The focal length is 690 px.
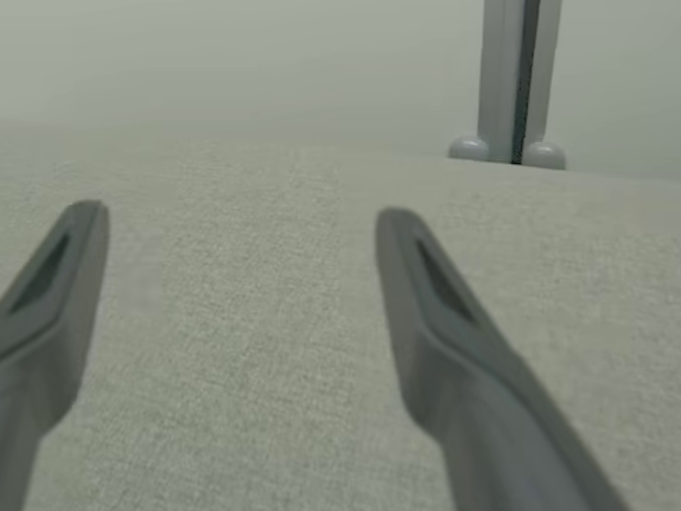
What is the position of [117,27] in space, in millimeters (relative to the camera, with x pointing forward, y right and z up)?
(750, -262, 270)

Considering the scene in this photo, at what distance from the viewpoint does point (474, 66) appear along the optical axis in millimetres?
660

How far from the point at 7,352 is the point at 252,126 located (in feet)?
2.361

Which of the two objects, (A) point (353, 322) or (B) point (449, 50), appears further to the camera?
(B) point (449, 50)

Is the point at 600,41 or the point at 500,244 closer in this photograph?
the point at 500,244

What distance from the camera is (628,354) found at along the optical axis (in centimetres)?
27.0

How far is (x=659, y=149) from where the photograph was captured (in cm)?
65.9

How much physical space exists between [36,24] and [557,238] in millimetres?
712

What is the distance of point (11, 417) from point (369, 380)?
19.5 centimetres

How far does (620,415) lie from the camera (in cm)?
24.5

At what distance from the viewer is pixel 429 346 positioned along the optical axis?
0.084 m

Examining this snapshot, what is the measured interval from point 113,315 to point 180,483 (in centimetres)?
9.4

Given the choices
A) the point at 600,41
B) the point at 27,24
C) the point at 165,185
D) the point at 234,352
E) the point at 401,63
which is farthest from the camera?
the point at 27,24

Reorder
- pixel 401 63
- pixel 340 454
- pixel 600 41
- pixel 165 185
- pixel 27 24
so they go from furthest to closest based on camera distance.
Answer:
1. pixel 27 24
2. pixel 401 63
3. pixel 600 41
4. pixel 165 185
5. pixel 340 454

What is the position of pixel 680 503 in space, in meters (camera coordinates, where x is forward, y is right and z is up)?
(0.219, 0.098, -0.072)

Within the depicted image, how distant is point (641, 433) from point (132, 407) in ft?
0.568

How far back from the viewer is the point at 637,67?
0.621 meters

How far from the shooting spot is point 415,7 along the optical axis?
2.105ft

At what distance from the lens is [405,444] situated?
0.771ft

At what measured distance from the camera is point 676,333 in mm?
279

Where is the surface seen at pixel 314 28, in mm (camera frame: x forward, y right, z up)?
(682, -28, 235)

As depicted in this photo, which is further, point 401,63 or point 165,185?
point 401,63

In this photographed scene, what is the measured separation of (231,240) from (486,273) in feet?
0.401
